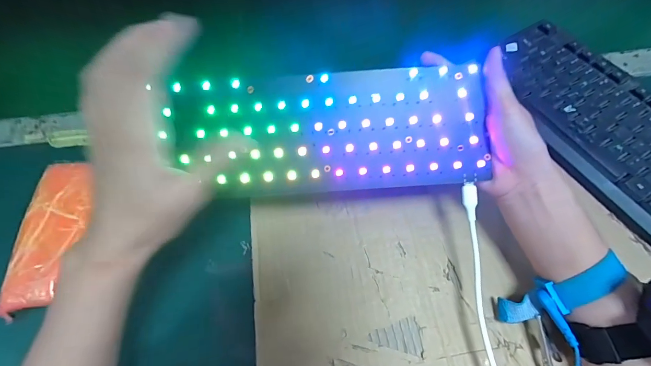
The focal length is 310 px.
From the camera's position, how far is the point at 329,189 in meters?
0.255

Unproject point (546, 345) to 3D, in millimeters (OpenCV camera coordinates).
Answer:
(167, 122, 236)

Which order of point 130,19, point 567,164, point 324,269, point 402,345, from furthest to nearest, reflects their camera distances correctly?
point 130,19
point 567,164
point 324,269
point 402,345

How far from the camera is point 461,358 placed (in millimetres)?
247

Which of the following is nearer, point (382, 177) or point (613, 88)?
point (382, 177)

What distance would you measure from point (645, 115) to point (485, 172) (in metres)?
0.214

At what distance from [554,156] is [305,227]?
0.867ft

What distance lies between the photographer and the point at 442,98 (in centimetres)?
25.4

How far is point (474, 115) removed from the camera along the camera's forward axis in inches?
9.99

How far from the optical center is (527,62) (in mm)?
360

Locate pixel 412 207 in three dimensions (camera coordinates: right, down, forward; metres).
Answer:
(0.084, 0.024, 0.303)

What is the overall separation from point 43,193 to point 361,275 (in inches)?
11.99

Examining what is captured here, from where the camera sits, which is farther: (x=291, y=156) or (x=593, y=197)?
(x=593, y=197)

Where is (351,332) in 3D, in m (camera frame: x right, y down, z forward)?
(0.022, 0.122, 0.257)

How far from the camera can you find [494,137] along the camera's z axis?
0.804 feet

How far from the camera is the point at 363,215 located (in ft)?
0.989

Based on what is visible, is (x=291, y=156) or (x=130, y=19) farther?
(x=130, y=19)

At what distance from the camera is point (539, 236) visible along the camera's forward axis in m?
0.238

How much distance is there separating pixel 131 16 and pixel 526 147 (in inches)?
51.90

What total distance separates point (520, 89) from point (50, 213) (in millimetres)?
488

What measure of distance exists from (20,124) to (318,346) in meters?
0.409

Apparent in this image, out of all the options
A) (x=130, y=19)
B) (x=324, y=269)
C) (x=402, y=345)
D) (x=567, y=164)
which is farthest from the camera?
(x=130, y=19)

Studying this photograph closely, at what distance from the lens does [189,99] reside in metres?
0.252
